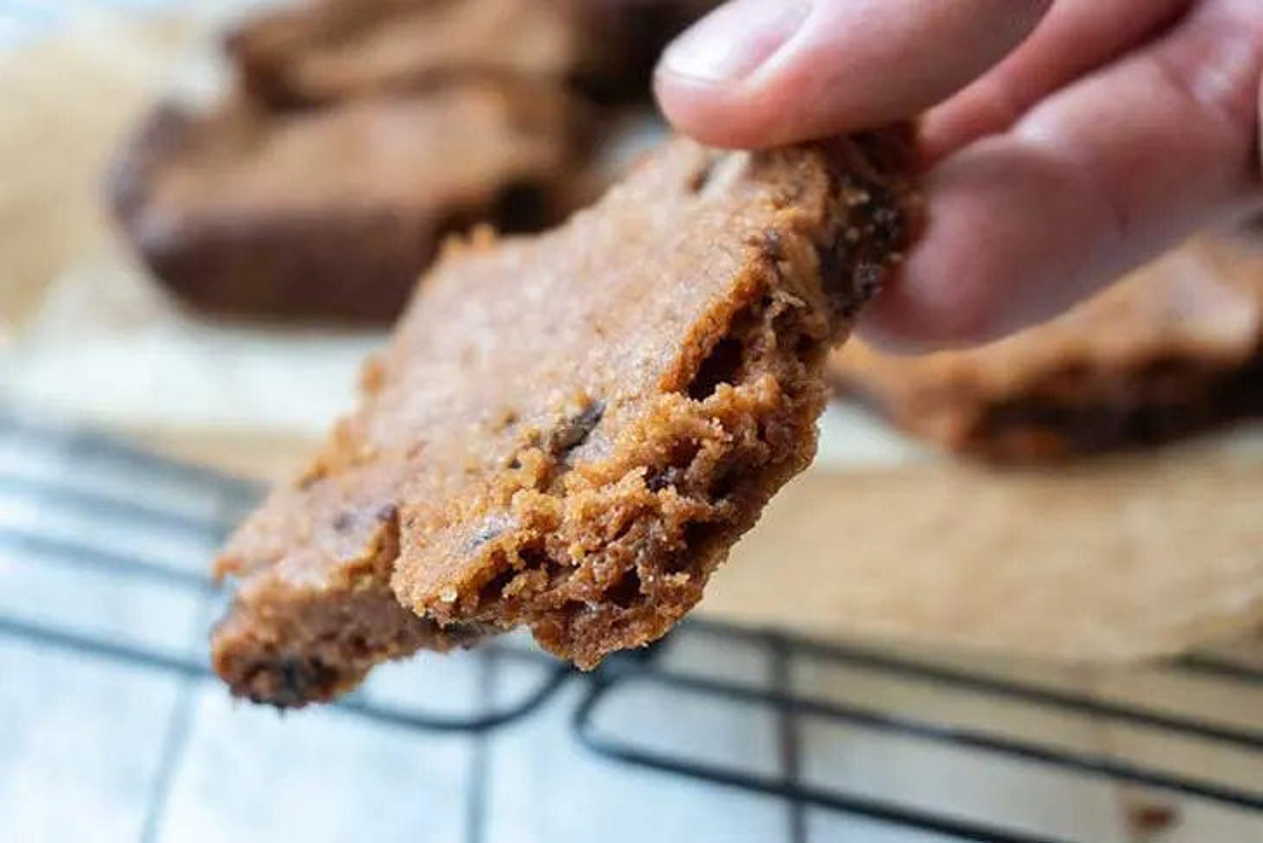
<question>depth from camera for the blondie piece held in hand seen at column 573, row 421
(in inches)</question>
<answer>The camera is 7.3 inches from the blondie piece held in hand seen at column 573, row 421.</answer>
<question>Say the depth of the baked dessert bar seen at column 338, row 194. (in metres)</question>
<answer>0.322 metres or so.</answer>
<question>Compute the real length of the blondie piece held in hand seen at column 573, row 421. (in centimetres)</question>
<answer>I'd put the blondie piece held in hand seen at column 573, row 421 at 7.2 centimetres.</answer>
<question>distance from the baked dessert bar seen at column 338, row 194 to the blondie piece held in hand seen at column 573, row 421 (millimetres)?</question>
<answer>145 millimetres or so.</answer>
